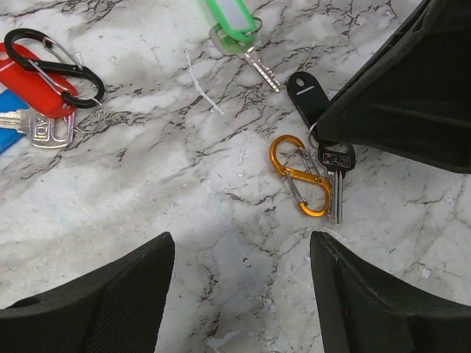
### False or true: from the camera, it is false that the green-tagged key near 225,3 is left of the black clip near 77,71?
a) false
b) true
b)

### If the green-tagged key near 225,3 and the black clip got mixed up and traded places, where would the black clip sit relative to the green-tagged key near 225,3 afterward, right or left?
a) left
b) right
b)

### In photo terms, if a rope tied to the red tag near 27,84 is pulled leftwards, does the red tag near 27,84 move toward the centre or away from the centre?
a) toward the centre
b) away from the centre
b)

